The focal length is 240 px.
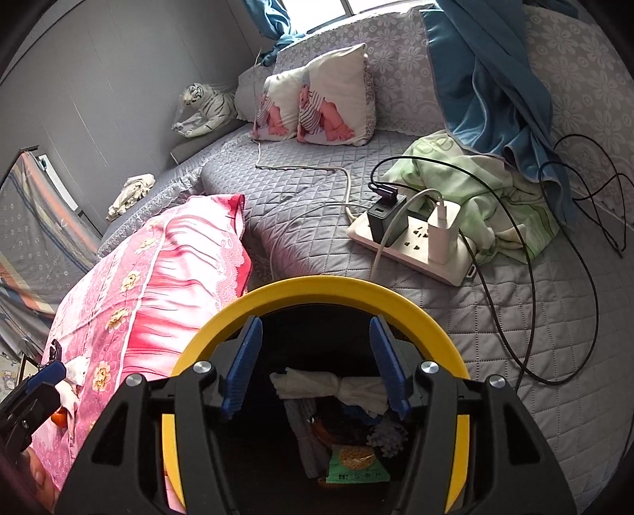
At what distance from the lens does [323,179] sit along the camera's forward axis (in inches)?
24.23

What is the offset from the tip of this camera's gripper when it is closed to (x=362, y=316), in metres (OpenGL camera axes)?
(0.041, -0.017, -0.085)

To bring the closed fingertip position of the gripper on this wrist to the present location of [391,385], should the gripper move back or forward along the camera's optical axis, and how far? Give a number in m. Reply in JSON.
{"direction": "back", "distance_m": 0.050}

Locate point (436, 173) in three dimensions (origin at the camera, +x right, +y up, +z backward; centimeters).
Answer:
(19.2, 13.4, -34.1)

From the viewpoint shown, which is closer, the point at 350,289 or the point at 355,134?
the point at 350,289

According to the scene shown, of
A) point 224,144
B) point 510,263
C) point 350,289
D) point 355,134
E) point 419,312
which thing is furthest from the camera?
point 224,144

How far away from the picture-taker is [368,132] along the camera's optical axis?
71.3 centimetres

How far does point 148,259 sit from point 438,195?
17.05 inches

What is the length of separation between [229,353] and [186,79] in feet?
8.470

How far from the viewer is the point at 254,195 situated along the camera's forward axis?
654 mm

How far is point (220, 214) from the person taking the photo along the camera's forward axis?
0.480 m

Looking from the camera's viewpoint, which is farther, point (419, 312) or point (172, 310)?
point (172, 310)

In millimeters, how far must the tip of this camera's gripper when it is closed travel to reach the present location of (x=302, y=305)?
104

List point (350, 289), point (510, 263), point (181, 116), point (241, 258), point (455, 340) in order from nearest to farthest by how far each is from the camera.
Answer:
1. point (350, 289)
2. point (455, 340)
3. point (510, 263)
4. point (241, 258)
5. point (181, 116)

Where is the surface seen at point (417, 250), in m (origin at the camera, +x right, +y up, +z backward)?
(0.139, 0.010, -0.314)

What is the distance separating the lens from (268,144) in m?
1.045

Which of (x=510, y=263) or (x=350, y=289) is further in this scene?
(x=510, y=263)

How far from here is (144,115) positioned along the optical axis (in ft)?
5.082

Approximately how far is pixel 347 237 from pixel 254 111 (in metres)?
1.734

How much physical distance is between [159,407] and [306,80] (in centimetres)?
103.6

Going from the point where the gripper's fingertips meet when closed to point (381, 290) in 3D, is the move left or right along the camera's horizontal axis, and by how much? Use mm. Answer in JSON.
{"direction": "right", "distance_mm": 53}

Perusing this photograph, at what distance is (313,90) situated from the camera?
74.6 centimetres

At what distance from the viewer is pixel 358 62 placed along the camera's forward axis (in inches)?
23.41

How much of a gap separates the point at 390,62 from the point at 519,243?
2.333 ft

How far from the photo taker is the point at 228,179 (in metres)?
0.853

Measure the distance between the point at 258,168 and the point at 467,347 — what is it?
0.833 meters

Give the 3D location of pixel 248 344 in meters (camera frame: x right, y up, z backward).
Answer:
(-0.031, -0.039, -0.102)
